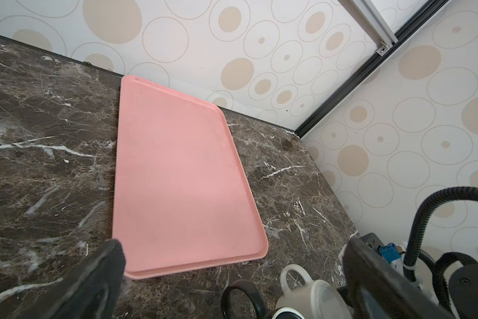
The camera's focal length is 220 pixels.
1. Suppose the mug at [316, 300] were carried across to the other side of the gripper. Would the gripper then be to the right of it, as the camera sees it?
yes
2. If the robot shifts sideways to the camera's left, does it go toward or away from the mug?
away from
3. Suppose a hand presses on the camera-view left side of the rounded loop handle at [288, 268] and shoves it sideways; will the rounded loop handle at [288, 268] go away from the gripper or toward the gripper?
away from the gripper
